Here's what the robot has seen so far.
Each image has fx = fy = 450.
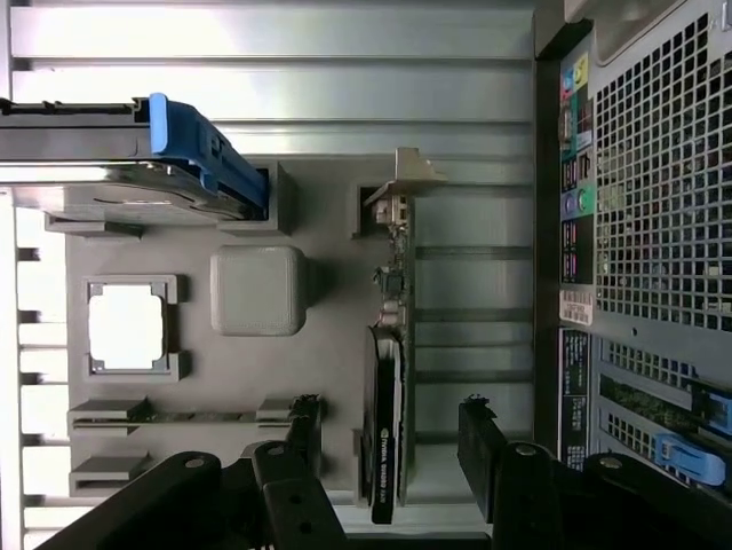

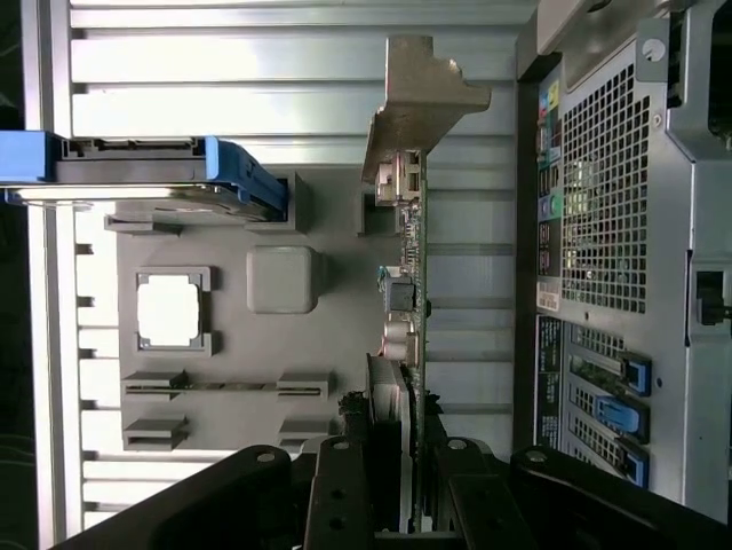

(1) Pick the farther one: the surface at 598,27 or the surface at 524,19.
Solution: The surface at 524,19
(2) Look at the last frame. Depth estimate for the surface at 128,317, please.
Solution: 33.3 centimetres
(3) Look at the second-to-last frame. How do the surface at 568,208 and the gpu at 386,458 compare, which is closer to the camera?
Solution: The gpu at 386,458
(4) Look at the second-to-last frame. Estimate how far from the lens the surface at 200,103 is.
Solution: 28.6 centimetres
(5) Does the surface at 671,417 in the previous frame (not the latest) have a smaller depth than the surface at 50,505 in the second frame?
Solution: Yes
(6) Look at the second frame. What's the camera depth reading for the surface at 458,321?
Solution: 33.5 centimetres
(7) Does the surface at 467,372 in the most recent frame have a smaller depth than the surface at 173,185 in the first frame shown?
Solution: No
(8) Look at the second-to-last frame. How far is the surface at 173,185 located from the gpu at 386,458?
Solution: 14.9 centimetres
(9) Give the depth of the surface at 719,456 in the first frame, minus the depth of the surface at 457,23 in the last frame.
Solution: -17.5 centimetres
